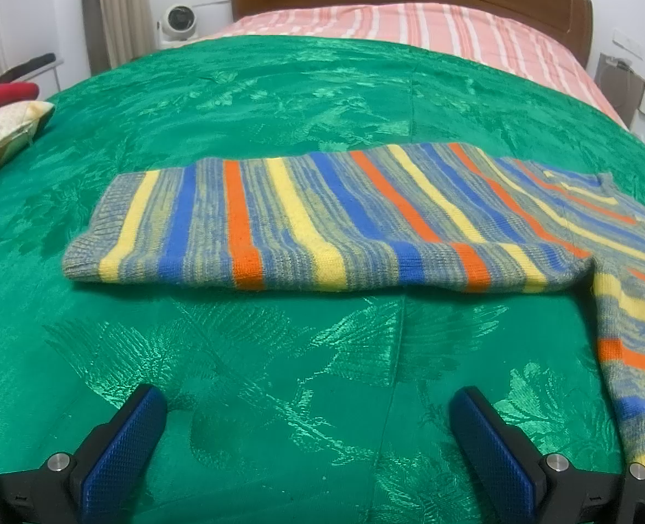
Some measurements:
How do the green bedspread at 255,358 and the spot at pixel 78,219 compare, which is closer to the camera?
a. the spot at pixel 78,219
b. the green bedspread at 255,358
b. the green bedspread at 255,358
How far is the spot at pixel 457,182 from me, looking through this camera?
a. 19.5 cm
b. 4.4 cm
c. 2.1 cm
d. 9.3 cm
a. 19.5 cm
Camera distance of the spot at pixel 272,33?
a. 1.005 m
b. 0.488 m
a. 1.005 m
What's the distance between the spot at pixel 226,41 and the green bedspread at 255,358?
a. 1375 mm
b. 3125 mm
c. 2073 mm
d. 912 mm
d. 912 mm
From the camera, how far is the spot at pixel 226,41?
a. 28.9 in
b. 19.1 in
a. 28.9 in
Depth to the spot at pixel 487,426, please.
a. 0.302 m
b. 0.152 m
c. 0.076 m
c. 0.076 m
